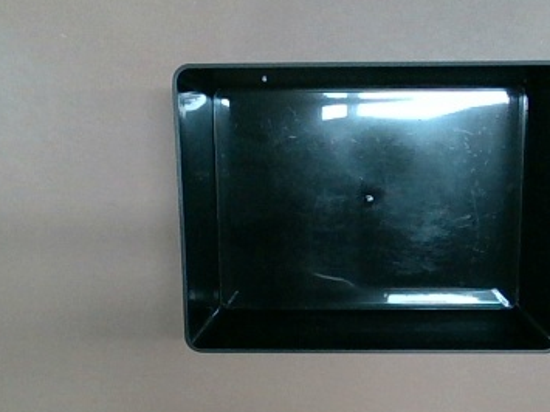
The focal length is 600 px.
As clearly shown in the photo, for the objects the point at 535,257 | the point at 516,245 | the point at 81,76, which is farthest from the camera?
the point at 81,76

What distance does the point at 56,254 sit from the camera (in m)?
0.634

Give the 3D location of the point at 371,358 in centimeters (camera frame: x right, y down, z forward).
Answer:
(9.9, 15.7, 60.3)

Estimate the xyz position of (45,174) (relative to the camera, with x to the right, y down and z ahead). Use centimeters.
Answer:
(-22.8, -3.1, 62.7)

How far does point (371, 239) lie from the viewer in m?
0.590

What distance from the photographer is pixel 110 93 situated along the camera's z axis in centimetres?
60.9

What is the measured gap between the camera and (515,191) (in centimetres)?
56.6

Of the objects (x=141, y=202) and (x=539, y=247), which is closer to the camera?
(x=539, y=247)

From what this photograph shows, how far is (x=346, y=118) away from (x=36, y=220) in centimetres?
33.0

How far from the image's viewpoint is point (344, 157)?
1.921 feet

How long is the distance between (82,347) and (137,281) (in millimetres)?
95

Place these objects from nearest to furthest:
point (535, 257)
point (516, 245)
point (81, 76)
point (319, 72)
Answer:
point (319, 72) → point (535, 257) → point (516, 245) → point (81, 76)

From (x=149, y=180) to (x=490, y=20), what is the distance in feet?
1.191

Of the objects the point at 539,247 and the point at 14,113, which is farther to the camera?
the point at 14,113

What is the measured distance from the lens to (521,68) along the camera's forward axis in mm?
471

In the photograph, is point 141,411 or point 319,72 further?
point 141,411

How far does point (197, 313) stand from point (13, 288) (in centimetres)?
22.2

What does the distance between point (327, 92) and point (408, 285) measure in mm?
206

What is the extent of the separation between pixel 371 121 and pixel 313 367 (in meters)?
0.257

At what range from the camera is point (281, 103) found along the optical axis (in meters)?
0.588

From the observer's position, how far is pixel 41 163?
626 mm

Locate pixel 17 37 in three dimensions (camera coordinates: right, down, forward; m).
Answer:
(-0.247, -0.162, 0.615)

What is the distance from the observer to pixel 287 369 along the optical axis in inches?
24.24
